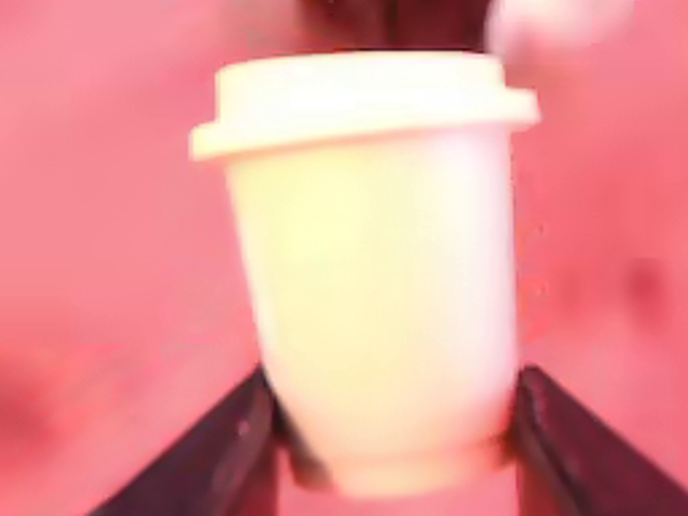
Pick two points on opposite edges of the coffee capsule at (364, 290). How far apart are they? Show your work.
Actual span ~ 4.1 cm
Endpoints: (364, 52), (364, 495)
Span in the image = 495 - 52 = 443 px
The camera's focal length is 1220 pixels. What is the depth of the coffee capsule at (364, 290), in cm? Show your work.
Depth = focal length * actual span / span in the image = 1220 * 4.1 / 443 = 11.3 cm
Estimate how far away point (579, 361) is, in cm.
26.7
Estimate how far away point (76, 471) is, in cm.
24.3
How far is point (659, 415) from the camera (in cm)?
25.8
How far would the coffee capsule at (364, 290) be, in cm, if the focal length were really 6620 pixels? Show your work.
Depth = focal length * actual span / span in the image = 6620 * 4.1 / 443 = 61.3 cm
